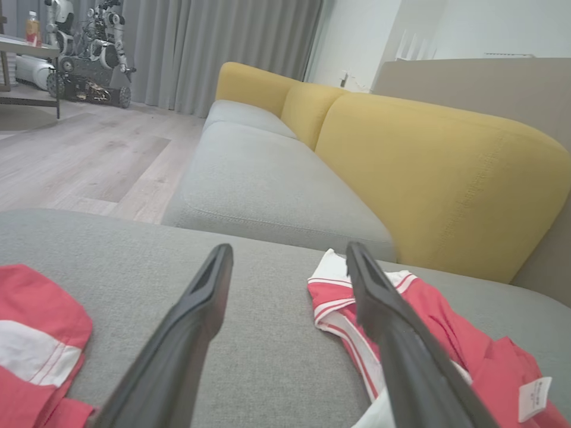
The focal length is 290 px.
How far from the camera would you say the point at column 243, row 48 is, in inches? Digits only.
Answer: 129.2
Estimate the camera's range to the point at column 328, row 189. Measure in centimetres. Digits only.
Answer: 85.2
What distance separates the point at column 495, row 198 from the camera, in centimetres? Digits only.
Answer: 62.3
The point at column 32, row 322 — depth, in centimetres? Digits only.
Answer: 20.3
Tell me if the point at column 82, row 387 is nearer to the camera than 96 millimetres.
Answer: No.
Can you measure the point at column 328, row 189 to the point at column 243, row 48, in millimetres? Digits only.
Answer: 3063
